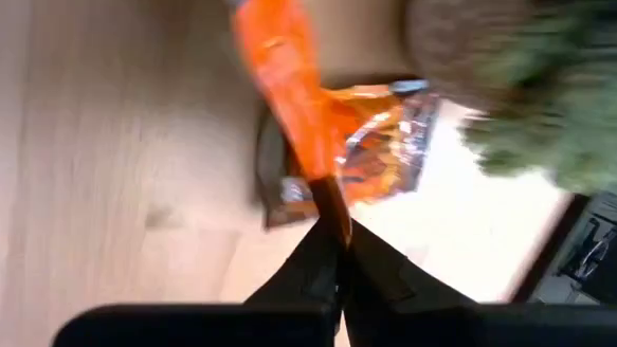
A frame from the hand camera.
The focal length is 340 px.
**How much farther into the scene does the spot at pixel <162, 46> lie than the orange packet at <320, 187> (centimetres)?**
4.5 cm

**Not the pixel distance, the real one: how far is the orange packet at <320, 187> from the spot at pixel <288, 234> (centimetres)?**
12.1 cm

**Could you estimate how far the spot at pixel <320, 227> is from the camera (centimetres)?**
9.2 cm

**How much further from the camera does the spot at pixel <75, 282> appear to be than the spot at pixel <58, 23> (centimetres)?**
3.7 cm

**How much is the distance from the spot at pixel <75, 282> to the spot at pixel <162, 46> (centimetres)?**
10.8 cm

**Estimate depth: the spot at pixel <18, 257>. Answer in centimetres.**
13.1 cm

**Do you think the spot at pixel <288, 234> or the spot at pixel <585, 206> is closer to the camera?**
The spot at pixel <288, 234>

